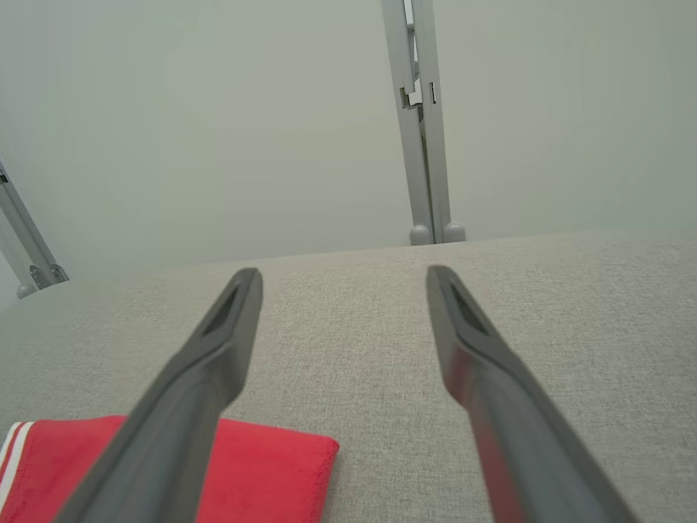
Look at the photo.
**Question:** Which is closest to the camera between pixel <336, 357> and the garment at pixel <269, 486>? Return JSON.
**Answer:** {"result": "garment at pixel <269, 486>"}

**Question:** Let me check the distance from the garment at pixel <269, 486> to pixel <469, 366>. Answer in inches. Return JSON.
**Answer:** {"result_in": 7.1}

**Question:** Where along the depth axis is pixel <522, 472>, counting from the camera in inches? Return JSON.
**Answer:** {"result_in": 2.5}

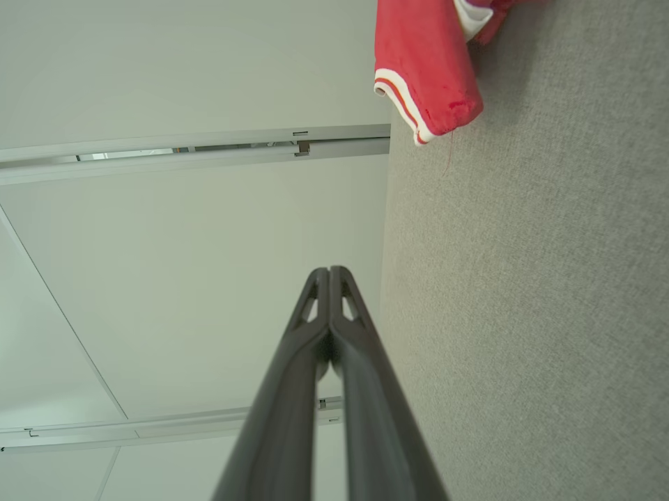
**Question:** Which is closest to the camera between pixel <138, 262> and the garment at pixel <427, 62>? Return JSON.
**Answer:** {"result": "garment at pixel <427, 62>"}

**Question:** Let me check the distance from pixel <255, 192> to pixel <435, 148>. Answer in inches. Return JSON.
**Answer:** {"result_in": 22.7}

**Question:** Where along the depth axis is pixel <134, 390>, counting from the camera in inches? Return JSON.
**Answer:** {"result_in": 43.2}

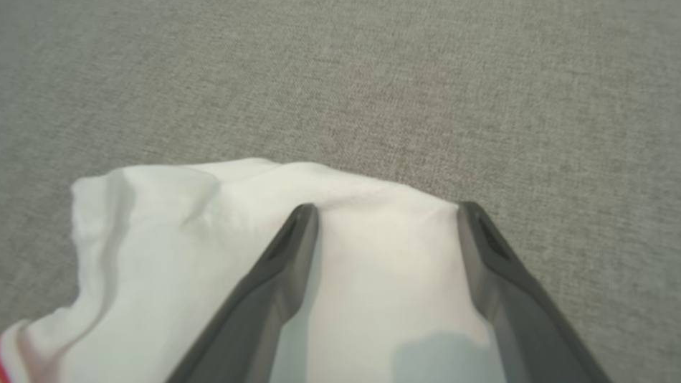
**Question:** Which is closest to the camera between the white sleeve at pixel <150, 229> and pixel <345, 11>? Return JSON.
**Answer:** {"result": "white sleeve at pixel <150, 229>"}

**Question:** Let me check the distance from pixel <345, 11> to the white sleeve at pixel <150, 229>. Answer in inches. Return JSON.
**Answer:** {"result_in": 4.9}

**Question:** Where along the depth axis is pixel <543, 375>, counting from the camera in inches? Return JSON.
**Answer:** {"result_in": 2.4}

